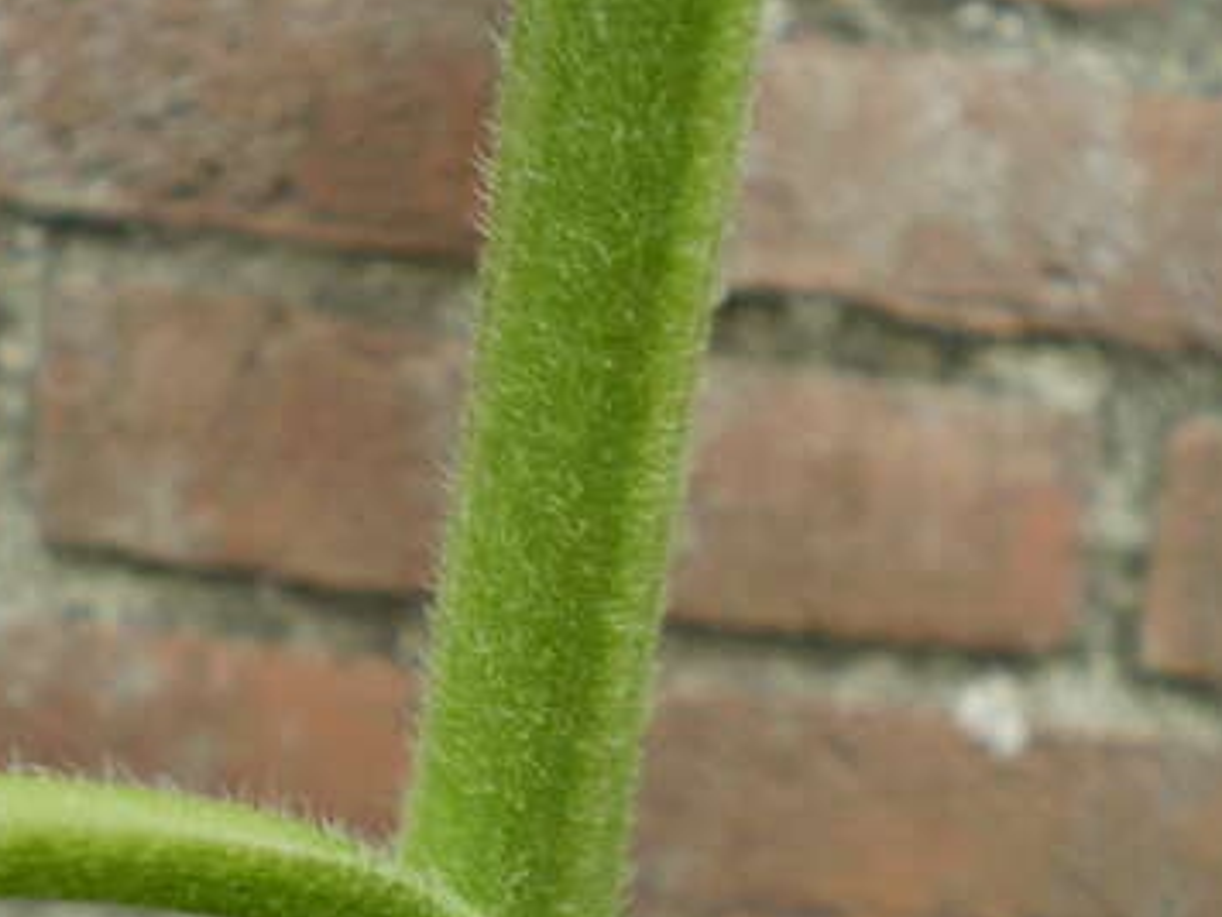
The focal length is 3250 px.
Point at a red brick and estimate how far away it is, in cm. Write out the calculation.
Location: (379, 427)
Endpoints: (49, 406), (1069, 540)
Apparent span = √((1069 − 49)² + (540 − 406)²) = 1029 px
True span ≈ 20.5 cm
Distance from the camera = focal length × true span ÷ apparent span = 3250 × 20.5 ÷ 1029 = 64.7 cm
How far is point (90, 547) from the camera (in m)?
0.644
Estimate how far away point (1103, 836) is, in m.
0.668
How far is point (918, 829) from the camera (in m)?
0.665
